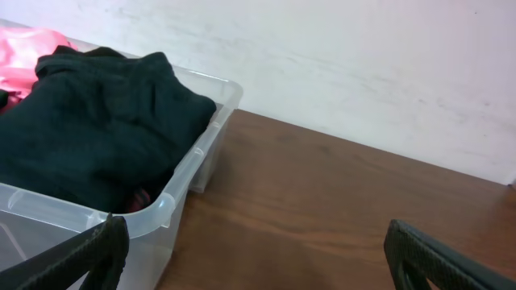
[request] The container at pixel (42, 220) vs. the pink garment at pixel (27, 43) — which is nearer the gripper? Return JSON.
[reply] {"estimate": "container"}
